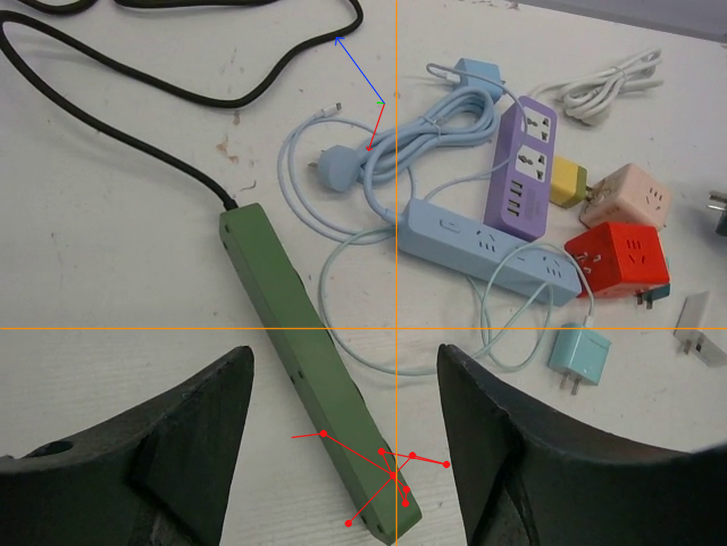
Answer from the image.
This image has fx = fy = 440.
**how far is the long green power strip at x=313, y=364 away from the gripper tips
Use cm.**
15.1 centimetres.

